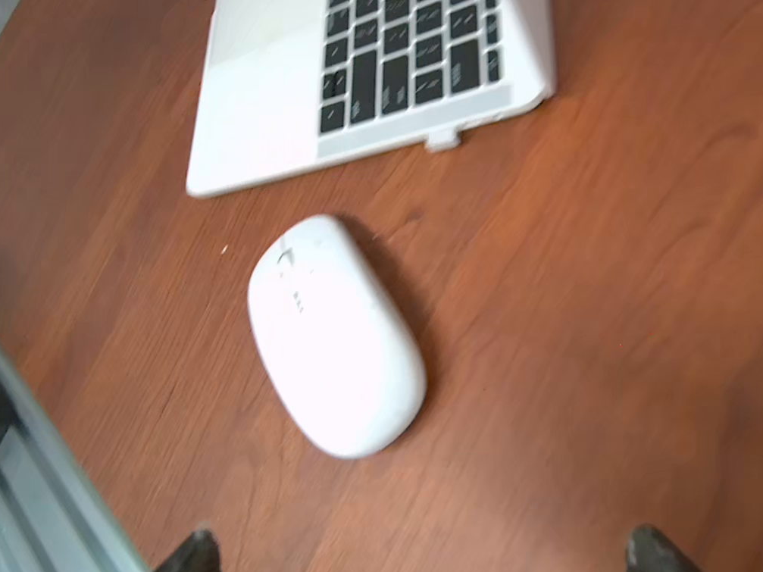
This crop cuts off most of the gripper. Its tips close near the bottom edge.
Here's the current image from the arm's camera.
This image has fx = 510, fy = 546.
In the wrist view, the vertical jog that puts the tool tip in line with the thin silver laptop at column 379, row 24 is 7.6 centimetres up.
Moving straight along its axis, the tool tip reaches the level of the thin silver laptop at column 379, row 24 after 24.4 centimetres.
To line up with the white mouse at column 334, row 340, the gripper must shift left.
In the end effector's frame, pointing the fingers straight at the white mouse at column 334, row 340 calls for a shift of 4.2 centimetres to the left and 3.0 centimetres down.
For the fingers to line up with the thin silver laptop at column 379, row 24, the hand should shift 3.2 centimetres to the left.
